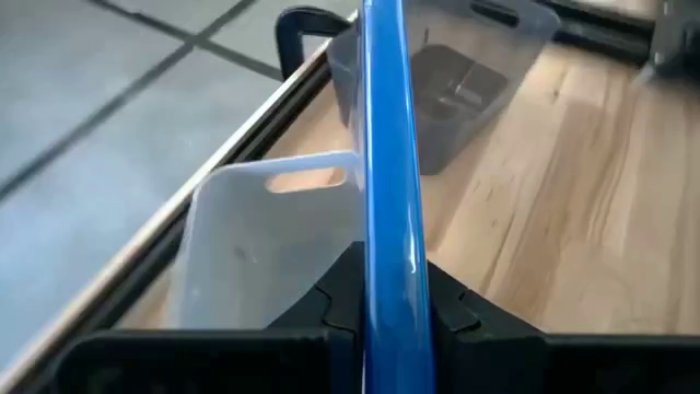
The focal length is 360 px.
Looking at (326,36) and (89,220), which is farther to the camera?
(89,220)

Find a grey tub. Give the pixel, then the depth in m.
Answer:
[459,93], 0.385 m

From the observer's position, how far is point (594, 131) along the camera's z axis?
37.0 cm

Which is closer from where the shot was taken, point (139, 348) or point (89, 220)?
point (139, 348)

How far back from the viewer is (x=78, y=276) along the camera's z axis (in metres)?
1.149

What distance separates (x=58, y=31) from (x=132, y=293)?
2.327 m

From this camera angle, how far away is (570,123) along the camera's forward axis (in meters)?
0.377

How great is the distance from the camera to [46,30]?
1.864 m

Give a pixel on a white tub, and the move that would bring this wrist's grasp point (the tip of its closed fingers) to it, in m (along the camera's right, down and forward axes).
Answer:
[257,246], offset (-0.088, 0.019, 0.181)

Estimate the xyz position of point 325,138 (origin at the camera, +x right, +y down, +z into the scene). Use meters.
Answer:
(-0.028, -0.064, 0.366)

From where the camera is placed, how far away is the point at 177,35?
6.099 ft

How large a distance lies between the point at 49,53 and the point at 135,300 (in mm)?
2171

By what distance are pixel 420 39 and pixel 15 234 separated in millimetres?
1532

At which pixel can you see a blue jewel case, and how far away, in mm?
(385, 164), 88 mm

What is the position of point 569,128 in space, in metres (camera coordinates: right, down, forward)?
(0.229, -0.076, 0.372)

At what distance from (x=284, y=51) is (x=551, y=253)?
37.3cm

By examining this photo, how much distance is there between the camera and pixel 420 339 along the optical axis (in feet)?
0.221

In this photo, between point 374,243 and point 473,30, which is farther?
point 473,30

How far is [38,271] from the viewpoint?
1154 mm

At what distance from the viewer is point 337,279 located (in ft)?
0.257
